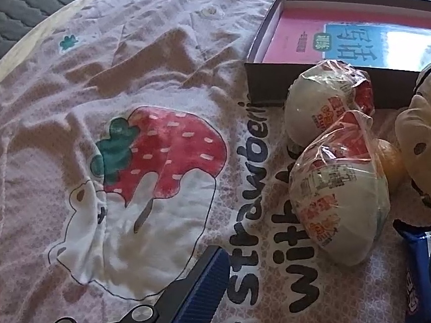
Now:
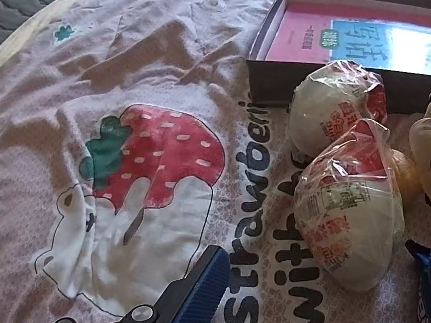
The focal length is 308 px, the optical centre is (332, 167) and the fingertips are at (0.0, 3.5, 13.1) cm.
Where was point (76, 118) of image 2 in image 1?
[86, 120]
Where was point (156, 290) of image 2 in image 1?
[165, 272]
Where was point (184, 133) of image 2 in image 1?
[189, 131]
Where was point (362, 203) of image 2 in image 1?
[349, 182]
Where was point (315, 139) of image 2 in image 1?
[307, 130]
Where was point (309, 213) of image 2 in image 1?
[302, 193]
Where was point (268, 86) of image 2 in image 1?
[265, 86]
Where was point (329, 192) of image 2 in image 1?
[319, 173]
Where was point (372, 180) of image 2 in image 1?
[357, 162]
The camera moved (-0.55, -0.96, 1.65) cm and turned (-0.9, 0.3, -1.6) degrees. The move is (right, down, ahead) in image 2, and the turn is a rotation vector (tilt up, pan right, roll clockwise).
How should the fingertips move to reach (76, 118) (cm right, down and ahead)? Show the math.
Match in image 1: (86, 120)
Lens distortion: too large to triangulate
Depth by eye ≈ 18.0 cm
Right of the camera ≈ -20.4 cm
Down from the camera ≈ -4.0 cm
From the fingertips = (right, down, depth) - fingertips = (-20.4, -4.0, 18.0) - (0.0, 3.5, 13.1) = (-20.4, -7.5, 4.9) cm
Is that point where the fingertips would close? no
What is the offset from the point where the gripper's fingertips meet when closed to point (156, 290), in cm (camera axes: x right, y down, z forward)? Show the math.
Match in image 1: (165, 272)
Lens distortion: too large to triangulate
Depth by eye ≈ 12.8 cm
Right of the camera ≈ -8.9 cm
Down from the camera ≈ 6.2 cm
From the fingertips = (right, down, depth) - fingertips = (-8.9, 6.2, 12.8) - (0.0, 3.5, 13.1) = (-8.9, 2.7, -0.3) cm
Is that point where the fingertips would close? no
